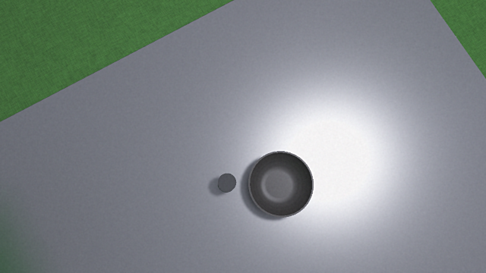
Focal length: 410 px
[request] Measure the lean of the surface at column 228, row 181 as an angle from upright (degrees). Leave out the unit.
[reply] 90
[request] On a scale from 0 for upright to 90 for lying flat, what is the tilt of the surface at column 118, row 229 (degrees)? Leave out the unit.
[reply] 90
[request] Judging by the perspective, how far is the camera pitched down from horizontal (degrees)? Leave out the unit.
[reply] 78
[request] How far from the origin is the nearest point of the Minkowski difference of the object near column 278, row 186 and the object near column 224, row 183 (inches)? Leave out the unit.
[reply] 0.8
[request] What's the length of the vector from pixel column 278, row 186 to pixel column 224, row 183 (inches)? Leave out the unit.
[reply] 4.0
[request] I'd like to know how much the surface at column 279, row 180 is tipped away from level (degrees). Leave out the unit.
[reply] 0
